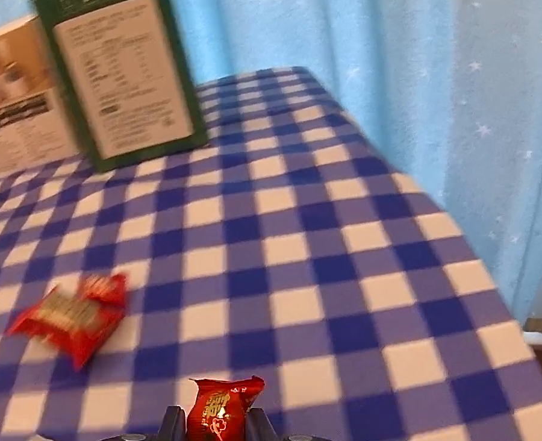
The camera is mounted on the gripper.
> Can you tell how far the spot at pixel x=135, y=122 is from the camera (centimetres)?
43.1
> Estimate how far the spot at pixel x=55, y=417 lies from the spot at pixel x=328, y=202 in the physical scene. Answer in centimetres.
24.2
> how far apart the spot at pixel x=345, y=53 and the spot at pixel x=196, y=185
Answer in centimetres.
44.8
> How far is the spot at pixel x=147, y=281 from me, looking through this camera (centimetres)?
30.1
